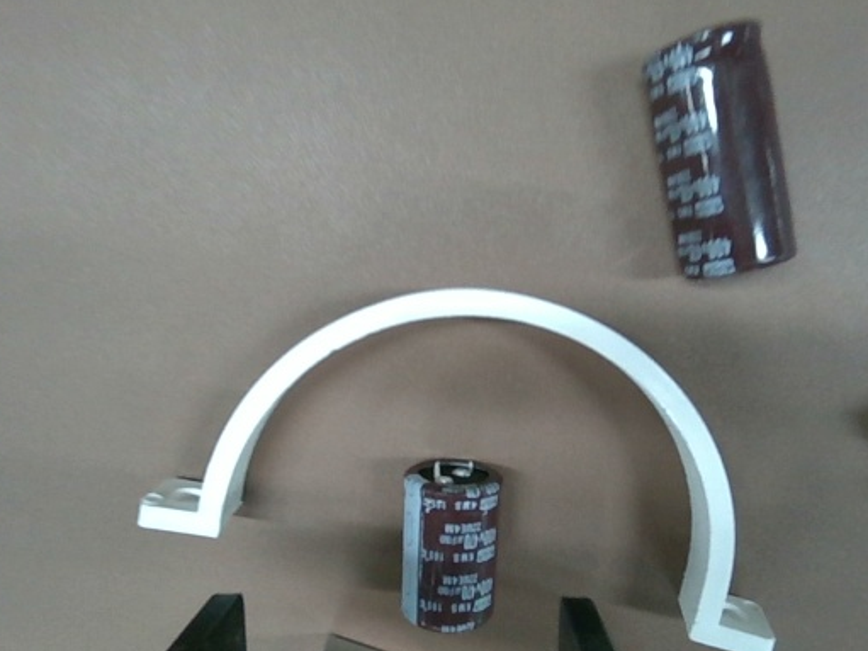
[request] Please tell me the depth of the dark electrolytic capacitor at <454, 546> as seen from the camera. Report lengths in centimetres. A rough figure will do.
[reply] 19 cm.
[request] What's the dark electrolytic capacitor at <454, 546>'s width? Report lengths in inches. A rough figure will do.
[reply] 1 in.
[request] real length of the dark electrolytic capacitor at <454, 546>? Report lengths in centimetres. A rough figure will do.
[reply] 5 cm.
